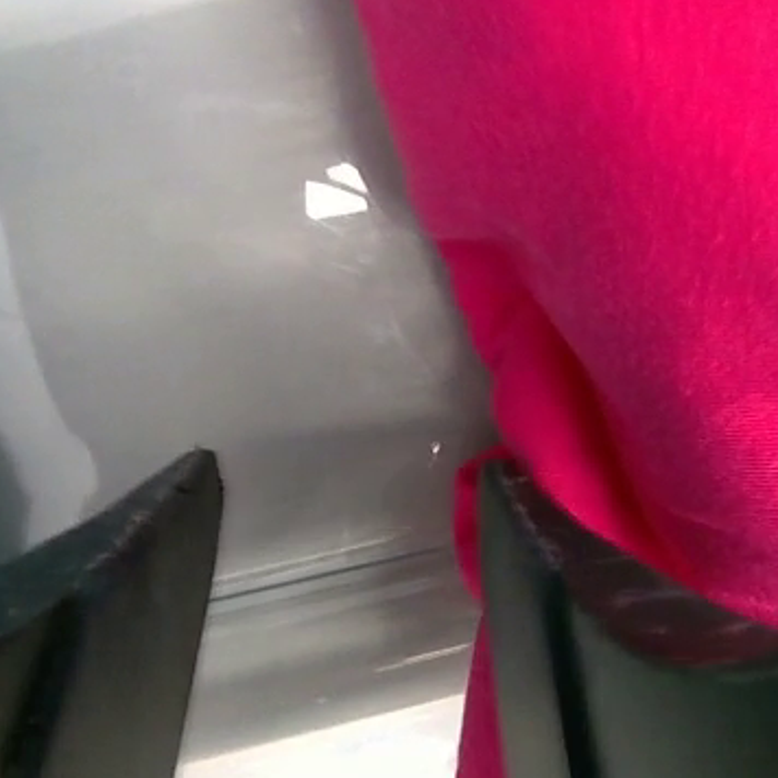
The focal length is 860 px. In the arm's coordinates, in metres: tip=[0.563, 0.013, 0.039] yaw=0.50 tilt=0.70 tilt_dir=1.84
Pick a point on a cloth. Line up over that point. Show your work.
Cloth: at (696, 86)
Going straight down, the gripper lands at: (333, 450)
Gap right in the picture ≈ 0.034 m
Gap up in the picture ≈ 0.060 m
Picture right, in the arm's axes = (cos(yaw), sin(yaw)) = (cos(0.50), sin(0.50)) = (0.878, 0.479)
Picture up, in the arm's axes = (-sin(yaw), cos(yaw)) = (-0.479, 0.878)
Move = gap right · picture right + gap up · picture up = 0.034 · (0.878, 0.479) + 0.060 · (-0.479, 0.878) = (0.001, 0.069) m
Target = tip + move = (0.563, 0.013) + (0.001, 0.069) = (0.564, 0.082) m
Distance to move = √(0.001² + 0.069²) = 0.069 m
Lined up to begin with (within 0.02 m)? 0.069 ≥ 0.02, so no
